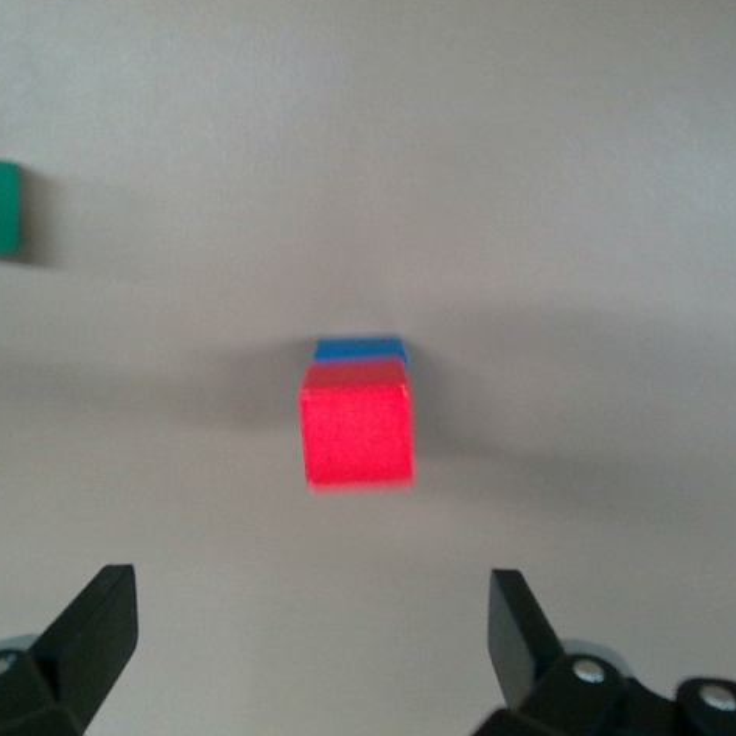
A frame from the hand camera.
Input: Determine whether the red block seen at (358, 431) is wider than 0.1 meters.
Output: nope
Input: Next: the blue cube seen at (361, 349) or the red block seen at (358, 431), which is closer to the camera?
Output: the red block
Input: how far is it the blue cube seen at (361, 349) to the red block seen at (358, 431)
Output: approximately 0.067 meters
